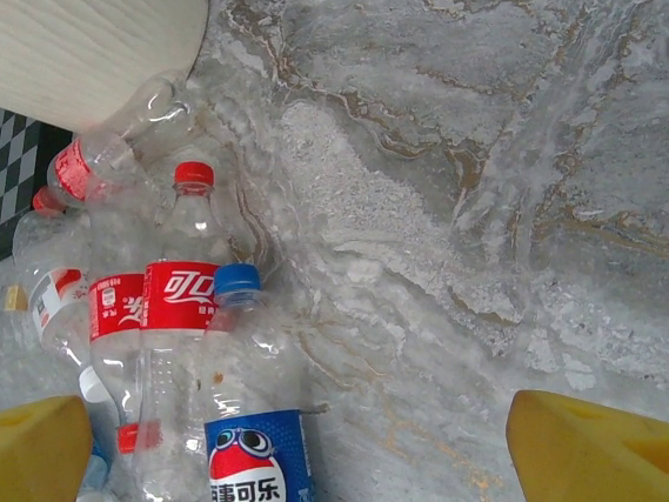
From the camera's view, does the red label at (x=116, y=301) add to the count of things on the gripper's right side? no
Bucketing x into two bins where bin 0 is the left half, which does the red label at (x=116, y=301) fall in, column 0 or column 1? column 0
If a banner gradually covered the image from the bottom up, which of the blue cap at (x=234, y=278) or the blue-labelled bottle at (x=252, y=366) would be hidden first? the blue-labelled bottle
